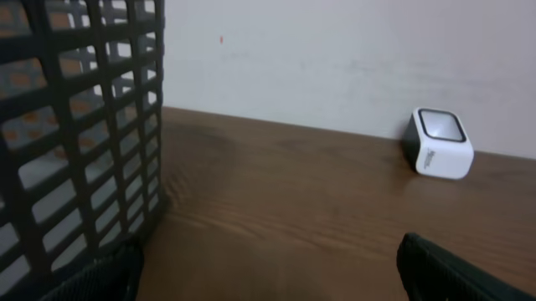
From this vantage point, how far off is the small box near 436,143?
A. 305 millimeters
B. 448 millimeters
B
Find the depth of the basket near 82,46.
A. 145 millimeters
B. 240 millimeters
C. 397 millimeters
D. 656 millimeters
A
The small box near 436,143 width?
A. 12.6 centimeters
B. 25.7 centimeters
A
